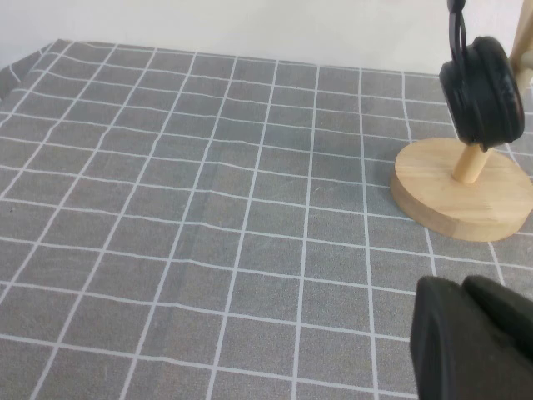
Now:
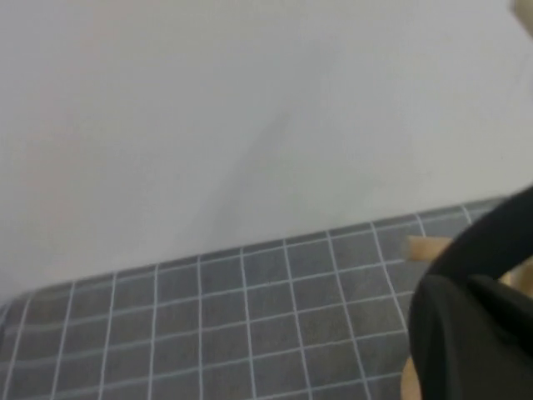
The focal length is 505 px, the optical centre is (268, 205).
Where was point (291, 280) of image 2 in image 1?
[316, 90]
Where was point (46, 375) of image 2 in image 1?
[75, 88]
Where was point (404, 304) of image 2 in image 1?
[414, 126]
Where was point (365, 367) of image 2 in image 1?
[365, 152]
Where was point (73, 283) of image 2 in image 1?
[116, 45]
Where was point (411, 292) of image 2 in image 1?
[423, 121]
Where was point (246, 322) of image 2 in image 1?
[267, 104]
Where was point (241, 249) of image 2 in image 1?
[276, 60]
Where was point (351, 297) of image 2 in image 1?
[367, 112]
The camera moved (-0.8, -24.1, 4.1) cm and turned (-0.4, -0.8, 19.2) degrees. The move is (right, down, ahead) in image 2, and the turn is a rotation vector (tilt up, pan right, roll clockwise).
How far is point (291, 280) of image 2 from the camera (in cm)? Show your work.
Same point in image 1: (316, 90)
Lens distortion: small
Without the rotation = (316, 90) rotated by (0.4, 0.8, -19.2) degrees = (282, 76)
Disparity in y = 76 - 280 = -204 px
Pixels from centre = 76 - 205 = -129 px
Depth = (focal length * move down - pixels from centre * move ahead) / disparity = (505 * (-24.1) - (-129) * 4.1) / (-204) = (-12170.5 - (-528.9)) / (-204) = -11641.6 / (-204) = 57.1 cm
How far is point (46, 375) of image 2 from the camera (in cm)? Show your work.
Same point in image 1: (75, 88)
Lens distortion: small
Without the rotation = (75, 88) rotated by (0.4, 0.8, -19.2) degrees = (55, 154)
Disparity in y = 154 - 375 = -221 px
Pixels from centre = 154 - 205 = -51 px
Depth = (focal length * move down - pixels from centre * move ahead) / disparity = (505 * (-24.1) - (-51) * 4.1) / (-221) = (-12170.5 - (-209.1)) / (-221) = -11961.4 / (-221) = 54.1 cm
